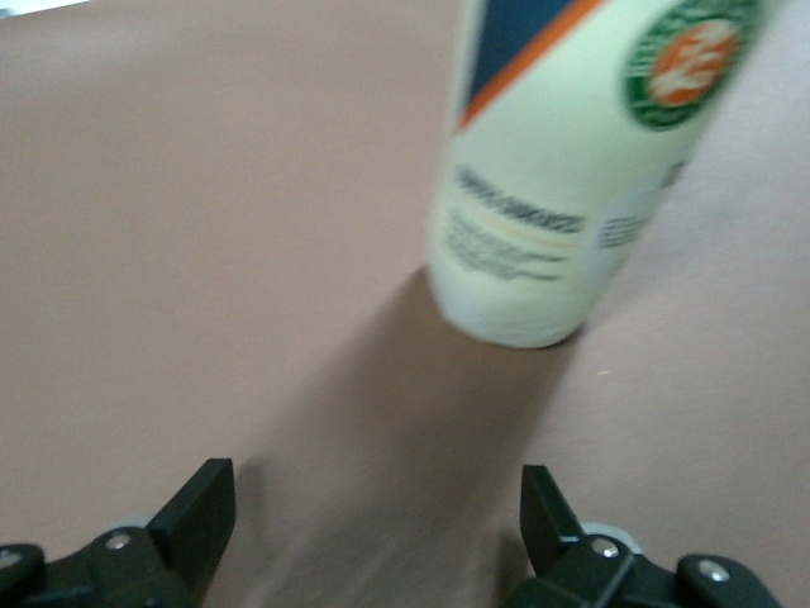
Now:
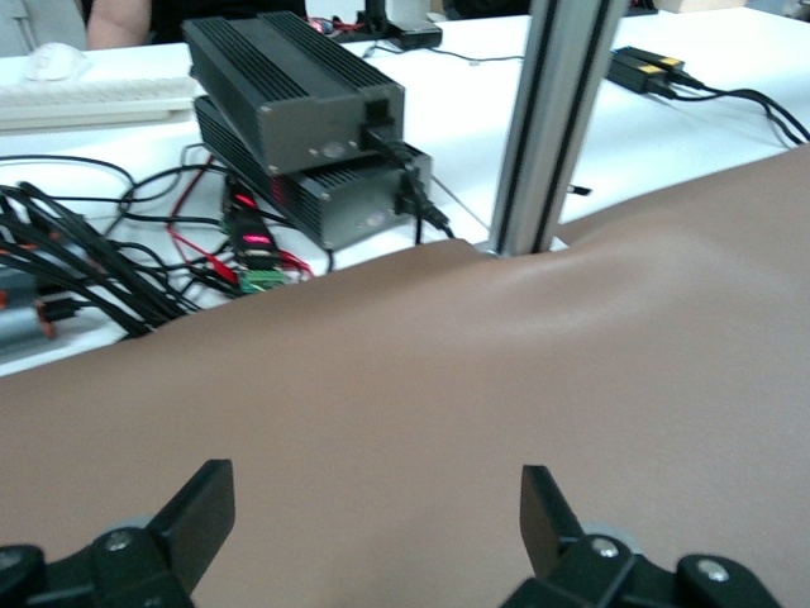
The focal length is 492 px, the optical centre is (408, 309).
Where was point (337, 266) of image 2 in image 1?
out of view
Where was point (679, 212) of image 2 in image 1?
out of view
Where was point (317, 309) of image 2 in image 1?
out of view
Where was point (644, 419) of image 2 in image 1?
[36, 204]
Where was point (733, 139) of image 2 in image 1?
out of view
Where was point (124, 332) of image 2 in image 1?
out of view
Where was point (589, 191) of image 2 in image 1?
out of view
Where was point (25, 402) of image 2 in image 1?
out of view
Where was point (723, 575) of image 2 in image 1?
on the gripper
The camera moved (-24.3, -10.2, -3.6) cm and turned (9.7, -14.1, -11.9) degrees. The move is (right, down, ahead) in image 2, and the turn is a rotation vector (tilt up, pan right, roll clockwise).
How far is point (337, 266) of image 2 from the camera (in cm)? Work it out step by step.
In image 1: out of view, so can't triangulate
Depth ≈ 41.7 cm
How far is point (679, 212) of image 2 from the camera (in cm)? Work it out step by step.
In image 1: out of view, so can't triangulate
Depth ≈ 47.0 cm
